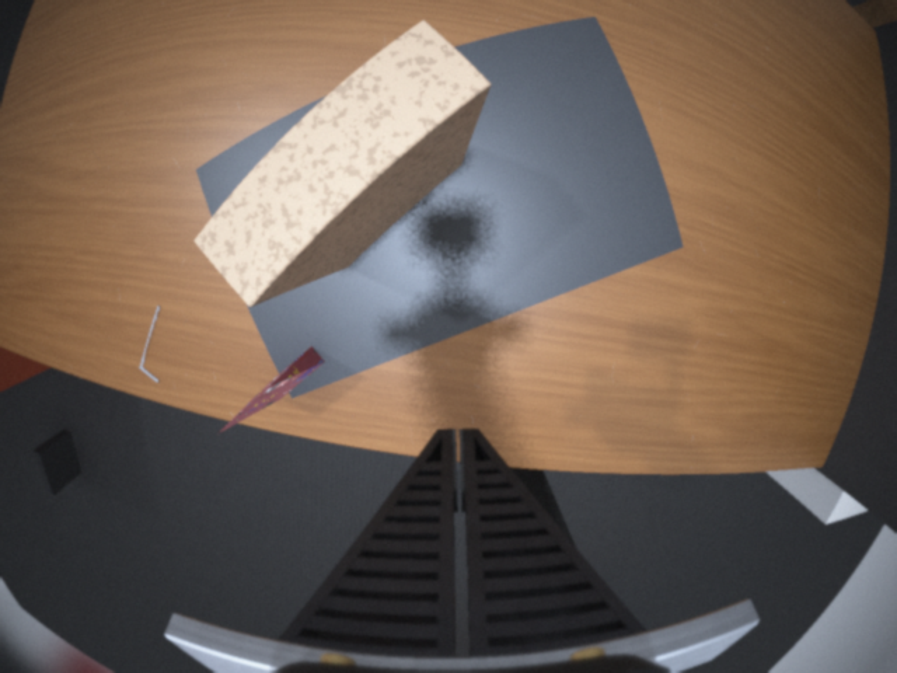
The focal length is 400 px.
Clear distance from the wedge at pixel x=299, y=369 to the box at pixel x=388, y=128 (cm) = 8.2
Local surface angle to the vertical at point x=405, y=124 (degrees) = 90
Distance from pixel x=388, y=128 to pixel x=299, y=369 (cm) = 22.8
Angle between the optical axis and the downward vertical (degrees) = 15
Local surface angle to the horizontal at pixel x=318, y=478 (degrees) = 0
